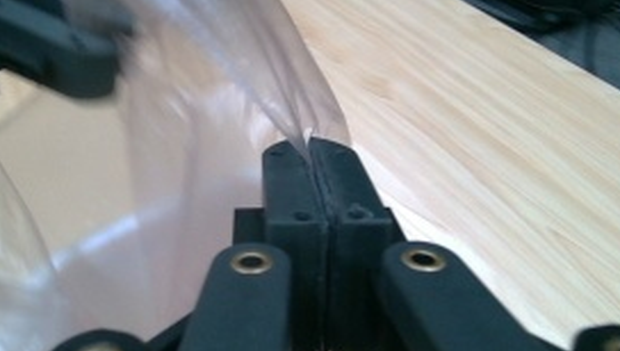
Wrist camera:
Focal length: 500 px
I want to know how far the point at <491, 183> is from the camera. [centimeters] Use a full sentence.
Looking through the camera, the point at <491, 183> is about 40.2 cm away.
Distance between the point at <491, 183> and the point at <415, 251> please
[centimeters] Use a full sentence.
The distance from the point at <491, 183> to the point at <415, 251> is 35.1 cm.
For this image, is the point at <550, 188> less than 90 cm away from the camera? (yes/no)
Yes.
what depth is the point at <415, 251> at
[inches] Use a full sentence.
The range from the camera to the point at <415, 251> is 2.9 in.
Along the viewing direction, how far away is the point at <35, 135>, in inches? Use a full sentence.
Relative to the camera, the point at <35, 135> sits at a depth of 16.2 in.
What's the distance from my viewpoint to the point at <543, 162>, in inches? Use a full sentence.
From the lens, the point at <543, 162> is about 16.5 in away.
